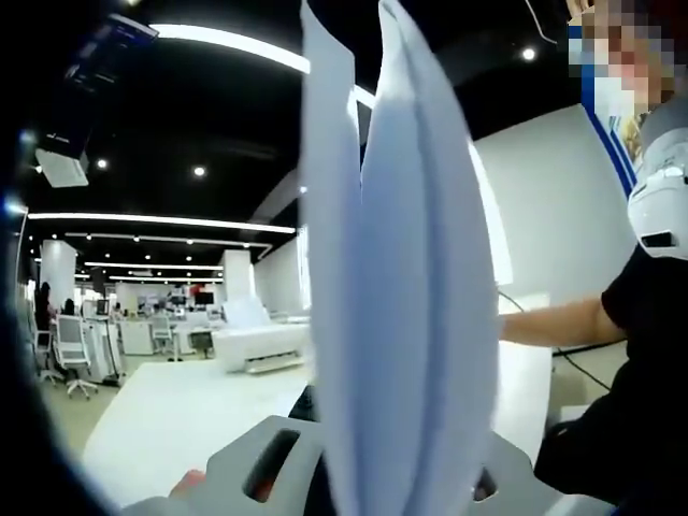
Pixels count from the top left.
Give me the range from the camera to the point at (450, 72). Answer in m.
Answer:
1.719 metres.
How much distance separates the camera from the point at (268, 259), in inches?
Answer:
245.8 inches.
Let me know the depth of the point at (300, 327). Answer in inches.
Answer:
34.5 inches.
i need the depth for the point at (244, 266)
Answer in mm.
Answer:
5530 millimetres.
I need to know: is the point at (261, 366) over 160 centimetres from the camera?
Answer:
No.
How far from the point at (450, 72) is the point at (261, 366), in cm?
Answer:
297.0 centimetres.
